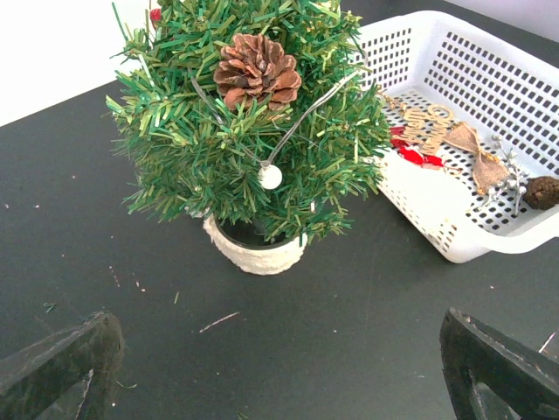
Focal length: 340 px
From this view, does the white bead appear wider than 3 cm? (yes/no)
no

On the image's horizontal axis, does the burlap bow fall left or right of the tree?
right

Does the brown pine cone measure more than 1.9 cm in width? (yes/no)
yes

